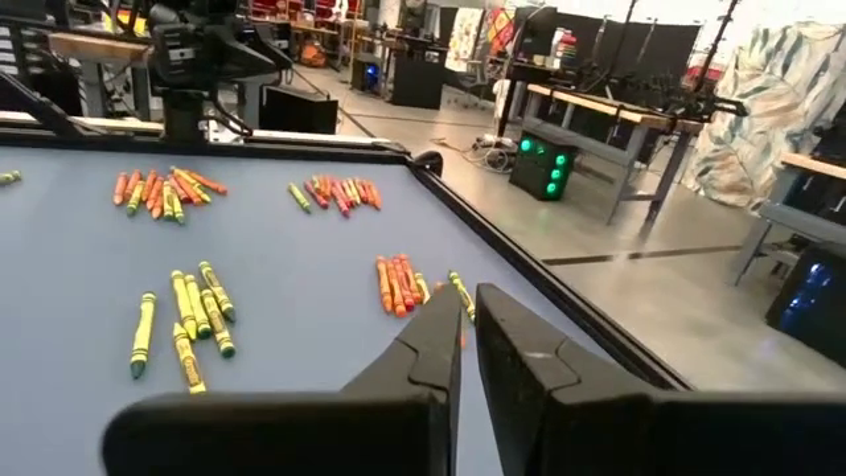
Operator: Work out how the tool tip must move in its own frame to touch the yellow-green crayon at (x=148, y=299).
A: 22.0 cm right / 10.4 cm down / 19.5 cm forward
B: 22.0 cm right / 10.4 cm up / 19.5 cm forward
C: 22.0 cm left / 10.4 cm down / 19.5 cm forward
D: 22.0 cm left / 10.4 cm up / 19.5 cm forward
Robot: C: 22.0 cm left / 10.4 cm down / 19.5 cm forward
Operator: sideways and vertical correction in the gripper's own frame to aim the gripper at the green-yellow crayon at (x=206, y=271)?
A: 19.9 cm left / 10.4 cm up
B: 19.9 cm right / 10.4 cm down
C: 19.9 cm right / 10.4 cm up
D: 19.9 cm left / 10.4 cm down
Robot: D: 19.9 cm left / 10.4 cm down
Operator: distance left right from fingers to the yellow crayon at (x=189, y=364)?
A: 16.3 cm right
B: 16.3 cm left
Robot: B: 16.3 cm left
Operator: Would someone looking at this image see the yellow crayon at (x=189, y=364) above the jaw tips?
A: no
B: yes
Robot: A: no
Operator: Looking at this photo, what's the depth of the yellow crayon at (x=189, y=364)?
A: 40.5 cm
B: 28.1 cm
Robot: B: 28.1 cm
